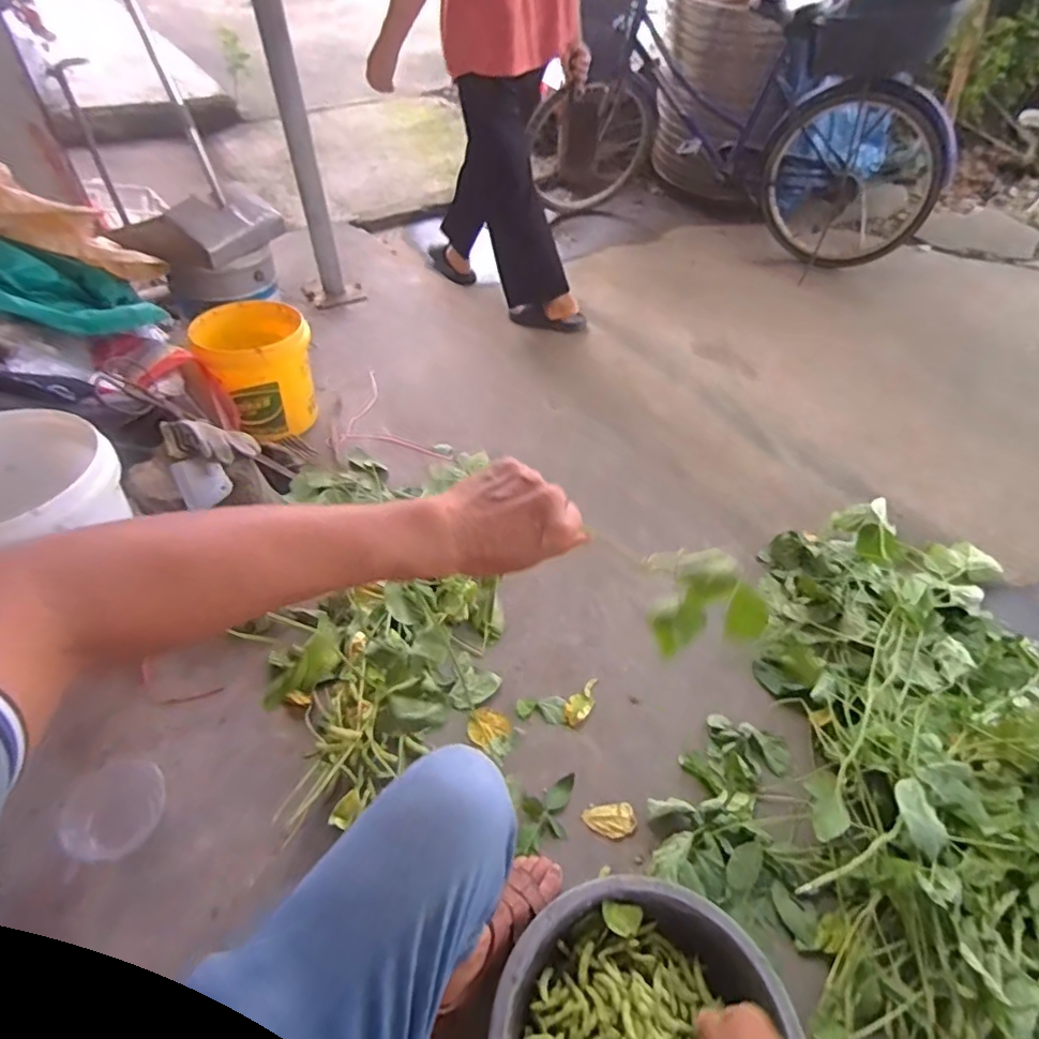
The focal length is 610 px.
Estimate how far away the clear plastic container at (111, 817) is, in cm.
90.7
